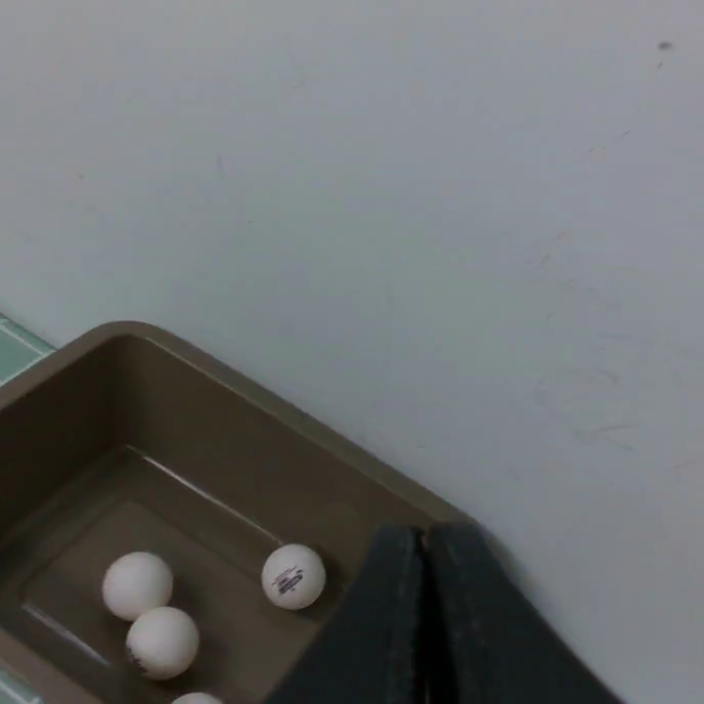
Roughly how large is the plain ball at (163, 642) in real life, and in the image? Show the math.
Real size ≈ 3.9 cm
Opposite edges: (139, 618), (187, 666)
Apparent size = √((187 - 139)² + (666 - 618)²) = 68 px
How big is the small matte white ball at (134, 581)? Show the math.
Real size ≈ 3.5 cm
Opposite edges: (122, 556), (149, 609)
Apparent size = √((149 - 122)² + (609 - 556)²) = 59 px
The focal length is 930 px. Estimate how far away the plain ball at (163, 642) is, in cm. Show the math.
Distance = focal length × real size / apparent size = 930 × 3.9 / 68 = 53.3 cm
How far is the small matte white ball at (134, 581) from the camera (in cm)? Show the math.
Distance = focal length × real size / apparent size = 930 × 3.5 / 59 = 55.2 cm
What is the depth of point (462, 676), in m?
0.084
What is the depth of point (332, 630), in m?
0.089
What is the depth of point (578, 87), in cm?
40.2
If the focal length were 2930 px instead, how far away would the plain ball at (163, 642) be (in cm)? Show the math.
Distance = focal length × real size / apparent size = 2930 × 3.9 / 68 = 168.0 cm
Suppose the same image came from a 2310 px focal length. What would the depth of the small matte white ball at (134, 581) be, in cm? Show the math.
Distance = focal length × real size / apparent size = 2310 × 3.5 / 59 = 137.0 cm
